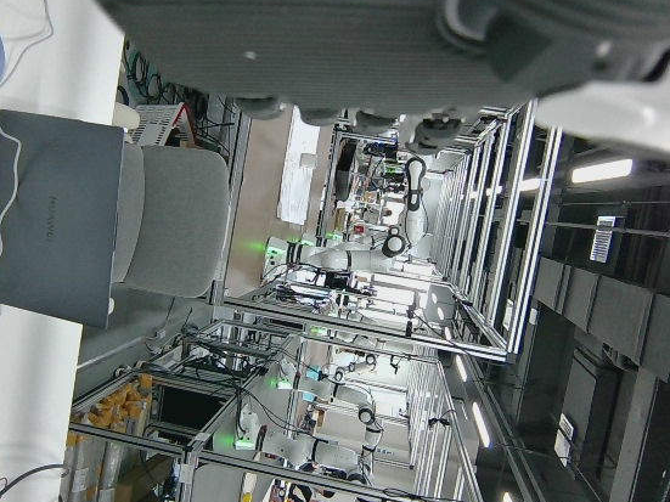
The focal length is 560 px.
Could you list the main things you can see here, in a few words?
Laptop, chair, robot arms, metal frames, cables, ceiling lights
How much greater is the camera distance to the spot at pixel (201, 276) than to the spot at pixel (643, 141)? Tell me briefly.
Just about 1124 millimeters.
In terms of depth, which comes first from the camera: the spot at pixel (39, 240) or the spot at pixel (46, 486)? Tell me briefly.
The spot at pixel (39, 240), by the look of it.
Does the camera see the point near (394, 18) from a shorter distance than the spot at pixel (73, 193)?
Yes
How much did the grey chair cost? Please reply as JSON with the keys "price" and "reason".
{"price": null, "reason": "The photo doesn't show what the chair cost."}
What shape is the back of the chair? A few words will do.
Rectangular with rounded corners
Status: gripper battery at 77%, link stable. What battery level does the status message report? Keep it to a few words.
77%
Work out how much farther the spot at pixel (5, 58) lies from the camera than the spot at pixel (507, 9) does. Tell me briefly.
Looks like 722 millimeters.
